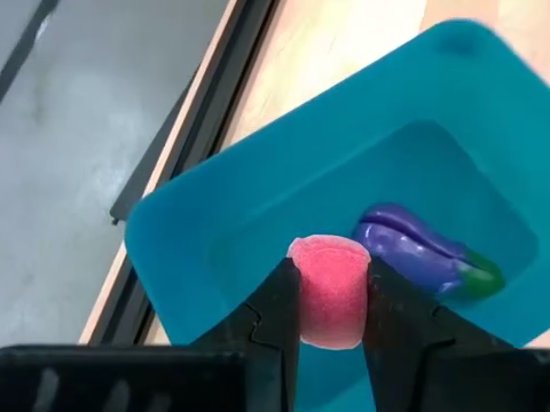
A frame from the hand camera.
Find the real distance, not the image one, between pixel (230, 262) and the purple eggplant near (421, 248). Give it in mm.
100
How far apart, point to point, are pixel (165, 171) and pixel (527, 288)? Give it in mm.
200
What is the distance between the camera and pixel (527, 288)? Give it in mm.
174
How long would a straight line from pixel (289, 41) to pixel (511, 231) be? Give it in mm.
182
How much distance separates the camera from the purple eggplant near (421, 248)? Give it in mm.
163
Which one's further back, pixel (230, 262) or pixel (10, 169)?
pixel (10, 169)
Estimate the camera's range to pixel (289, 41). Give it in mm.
252
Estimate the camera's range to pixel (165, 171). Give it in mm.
214
